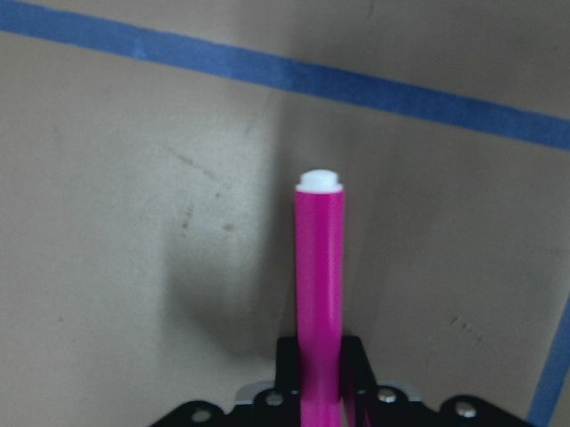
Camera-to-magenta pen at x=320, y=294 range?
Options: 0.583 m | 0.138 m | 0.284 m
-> 0.138 m
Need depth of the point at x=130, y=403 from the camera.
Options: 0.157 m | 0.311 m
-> 0.157 m
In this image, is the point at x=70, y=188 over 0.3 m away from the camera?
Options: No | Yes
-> No
